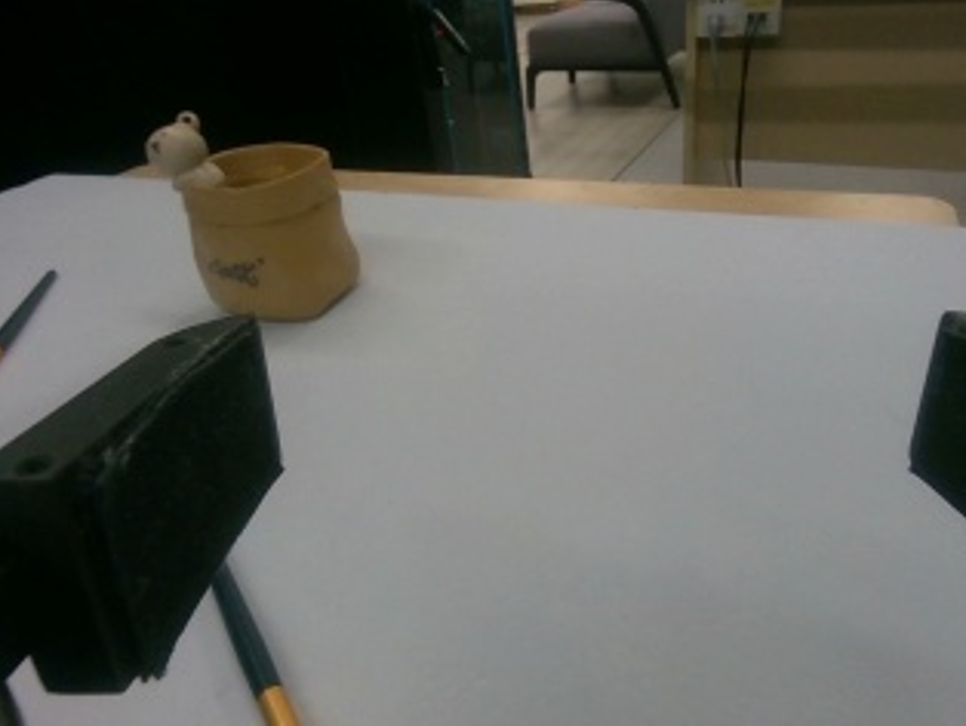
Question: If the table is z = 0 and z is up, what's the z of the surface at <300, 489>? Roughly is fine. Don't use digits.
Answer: zero inches

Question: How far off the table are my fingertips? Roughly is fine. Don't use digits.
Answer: four inches

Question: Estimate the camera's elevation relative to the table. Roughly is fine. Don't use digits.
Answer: seven inches

